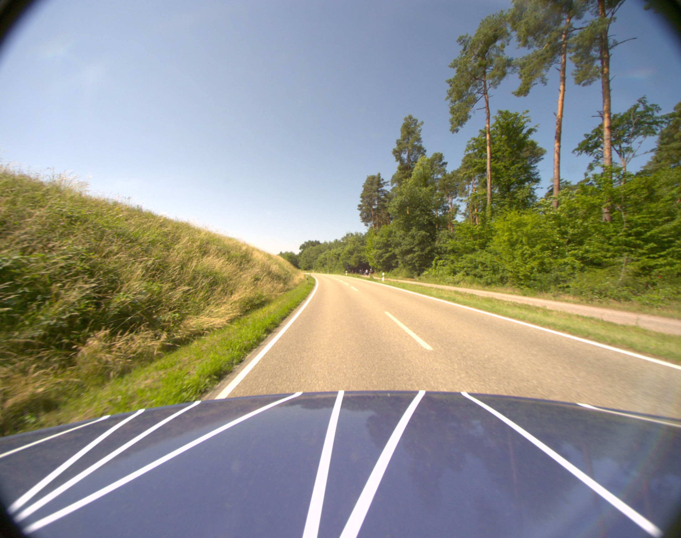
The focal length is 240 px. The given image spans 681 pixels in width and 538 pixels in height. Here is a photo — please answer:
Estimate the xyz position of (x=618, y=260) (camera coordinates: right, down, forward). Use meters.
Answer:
(14.65, -0.59, 12.69)

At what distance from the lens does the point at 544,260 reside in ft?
50.2

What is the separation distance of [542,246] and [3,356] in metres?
21.8

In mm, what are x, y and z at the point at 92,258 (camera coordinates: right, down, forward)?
(-6476, -349, 6208)

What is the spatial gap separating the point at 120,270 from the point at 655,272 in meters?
22.9

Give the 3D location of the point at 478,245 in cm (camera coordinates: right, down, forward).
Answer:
(1357, -259, 2368)

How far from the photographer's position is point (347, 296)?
13.9 meters

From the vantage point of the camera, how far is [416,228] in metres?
31.8

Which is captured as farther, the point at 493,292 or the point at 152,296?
the point at 493,292

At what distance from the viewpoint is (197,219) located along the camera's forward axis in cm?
1611

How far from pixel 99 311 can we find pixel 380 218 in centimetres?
6791

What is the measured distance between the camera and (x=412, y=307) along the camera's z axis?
32.3 ft

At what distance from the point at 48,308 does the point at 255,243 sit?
22.0 metres

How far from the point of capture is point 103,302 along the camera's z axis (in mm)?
5668

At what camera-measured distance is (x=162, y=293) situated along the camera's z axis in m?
6.96

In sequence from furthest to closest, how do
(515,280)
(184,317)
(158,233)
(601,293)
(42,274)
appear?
(515,280) → (601,293) → (158,233) → (184,317) → (42,274)

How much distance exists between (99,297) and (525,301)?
17.1 metres

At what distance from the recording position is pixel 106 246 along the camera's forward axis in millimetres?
7449

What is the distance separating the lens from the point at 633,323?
8006 mm

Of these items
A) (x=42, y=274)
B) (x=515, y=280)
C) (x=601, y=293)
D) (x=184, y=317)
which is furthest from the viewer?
(x=515, y=280)

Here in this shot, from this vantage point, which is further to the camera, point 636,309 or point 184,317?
point 636,309

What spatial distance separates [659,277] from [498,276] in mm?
7507

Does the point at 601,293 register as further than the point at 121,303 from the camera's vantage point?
Yes
